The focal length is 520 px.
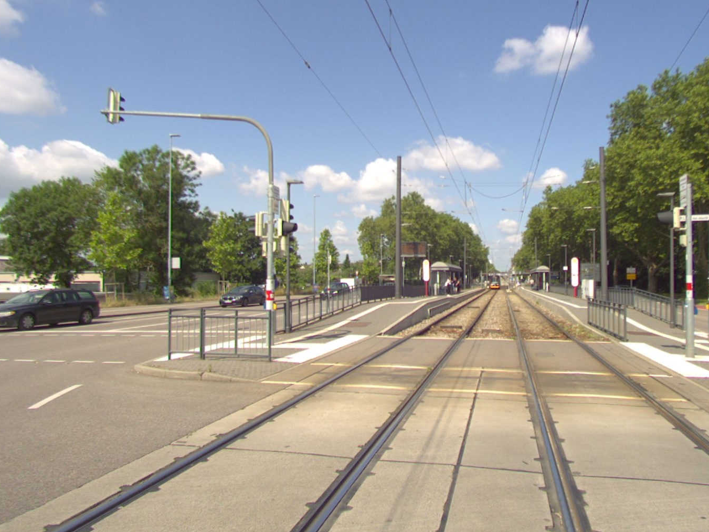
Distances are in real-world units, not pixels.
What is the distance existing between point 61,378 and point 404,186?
2459 cm

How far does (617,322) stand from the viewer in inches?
545

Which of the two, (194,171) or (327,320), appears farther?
(194,171)

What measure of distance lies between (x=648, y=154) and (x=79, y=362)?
1643 inches

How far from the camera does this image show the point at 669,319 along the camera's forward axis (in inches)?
732

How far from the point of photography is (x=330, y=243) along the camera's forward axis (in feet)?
238

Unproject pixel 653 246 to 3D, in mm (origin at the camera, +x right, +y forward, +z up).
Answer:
(32642, 55072, 2067)

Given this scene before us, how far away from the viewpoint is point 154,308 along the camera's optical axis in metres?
36.0

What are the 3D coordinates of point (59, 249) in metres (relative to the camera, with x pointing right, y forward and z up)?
(-32.94, 61.10, 1.83)

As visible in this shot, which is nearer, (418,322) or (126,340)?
(126,340)

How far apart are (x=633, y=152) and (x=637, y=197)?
14.0 feet

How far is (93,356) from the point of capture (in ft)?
39.4

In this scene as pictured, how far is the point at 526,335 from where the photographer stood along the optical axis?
16329mm

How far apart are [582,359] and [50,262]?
60943 mm

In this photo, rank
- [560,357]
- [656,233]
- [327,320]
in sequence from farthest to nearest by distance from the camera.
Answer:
1. [656,233]
2. [327,320]
3. [560,357]

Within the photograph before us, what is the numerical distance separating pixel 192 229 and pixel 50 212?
14.3 meters

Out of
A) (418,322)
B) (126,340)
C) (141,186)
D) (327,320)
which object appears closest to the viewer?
(126,340)

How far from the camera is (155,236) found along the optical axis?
59189mm

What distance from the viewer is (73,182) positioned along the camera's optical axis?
204 ft

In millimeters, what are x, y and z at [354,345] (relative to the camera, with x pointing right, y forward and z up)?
(21, 12647, -1875)

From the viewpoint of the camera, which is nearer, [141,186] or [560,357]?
[560,357]

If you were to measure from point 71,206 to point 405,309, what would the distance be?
46787 mm

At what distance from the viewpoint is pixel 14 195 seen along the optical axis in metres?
58.5
